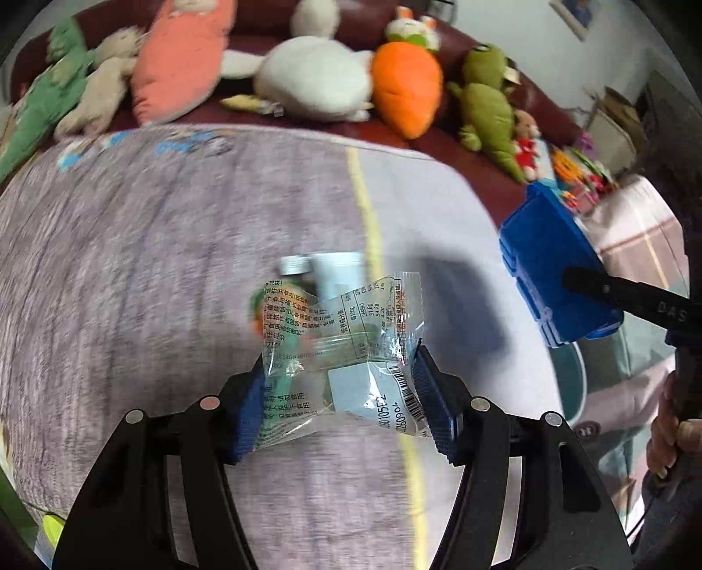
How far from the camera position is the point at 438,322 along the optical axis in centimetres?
26.5

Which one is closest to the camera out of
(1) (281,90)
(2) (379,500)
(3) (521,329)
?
(2) (379,500)

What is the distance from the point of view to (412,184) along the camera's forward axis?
0.392 metres

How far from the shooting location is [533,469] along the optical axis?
4.8 cm

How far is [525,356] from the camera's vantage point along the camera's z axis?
0.280 meters

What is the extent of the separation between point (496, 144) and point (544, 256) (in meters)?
0.792

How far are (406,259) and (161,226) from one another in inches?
10.72

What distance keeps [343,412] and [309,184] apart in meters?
0.298

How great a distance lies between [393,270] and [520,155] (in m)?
1.087

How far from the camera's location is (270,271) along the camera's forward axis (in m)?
0.243

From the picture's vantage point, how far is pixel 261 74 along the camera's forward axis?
17.10 inches

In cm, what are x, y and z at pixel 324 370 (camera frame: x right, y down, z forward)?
(-0.7, 3.0, 9.2)

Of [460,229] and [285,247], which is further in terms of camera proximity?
[460,229]

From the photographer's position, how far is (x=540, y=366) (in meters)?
0.280

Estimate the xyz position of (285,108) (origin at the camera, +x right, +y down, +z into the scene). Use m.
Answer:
(-0.118, -0.361, 0.456)

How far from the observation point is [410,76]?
611 millimetres

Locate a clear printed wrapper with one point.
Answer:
[347,351]

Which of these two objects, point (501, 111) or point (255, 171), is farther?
point (501, 111)

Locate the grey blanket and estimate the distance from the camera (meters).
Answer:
[132,263], 0.201 meters
